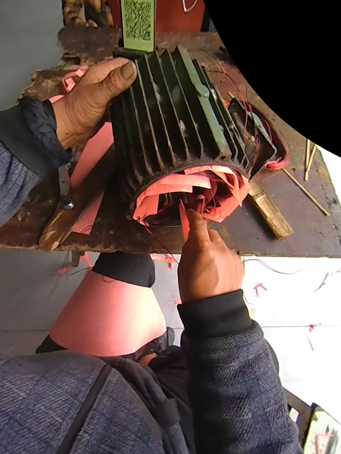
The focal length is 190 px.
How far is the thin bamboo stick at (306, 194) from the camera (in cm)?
38.3
